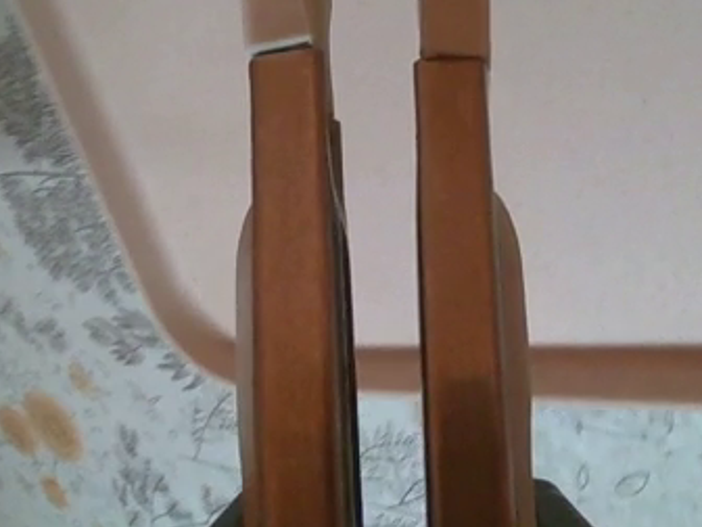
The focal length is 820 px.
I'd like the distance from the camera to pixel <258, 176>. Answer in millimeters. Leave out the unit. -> 78
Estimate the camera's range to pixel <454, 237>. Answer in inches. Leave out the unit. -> 3.0
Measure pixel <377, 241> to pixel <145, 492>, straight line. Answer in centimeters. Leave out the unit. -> 20.9
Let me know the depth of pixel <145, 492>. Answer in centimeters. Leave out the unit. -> 36.7
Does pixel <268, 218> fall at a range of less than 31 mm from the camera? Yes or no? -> no
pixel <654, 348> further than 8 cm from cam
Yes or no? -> yes
